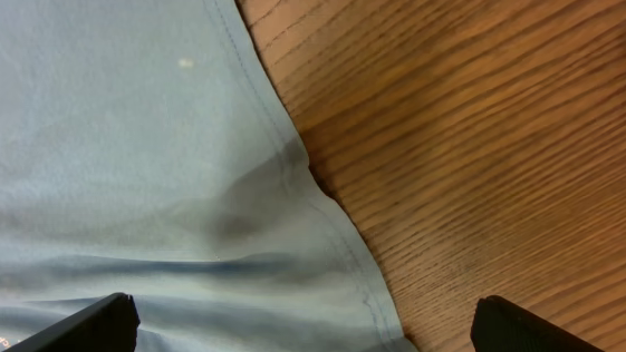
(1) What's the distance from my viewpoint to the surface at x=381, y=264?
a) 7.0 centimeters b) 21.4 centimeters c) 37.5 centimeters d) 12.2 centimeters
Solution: b
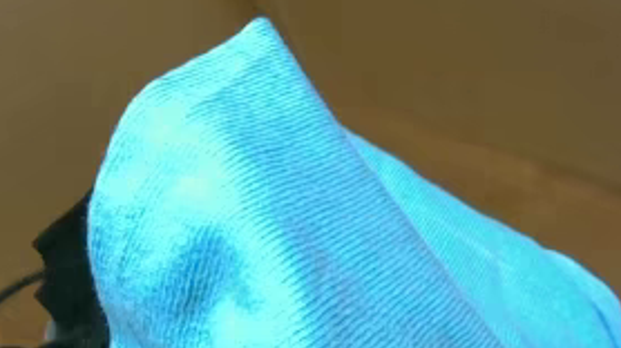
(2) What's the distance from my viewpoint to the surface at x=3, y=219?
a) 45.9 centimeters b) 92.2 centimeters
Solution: b
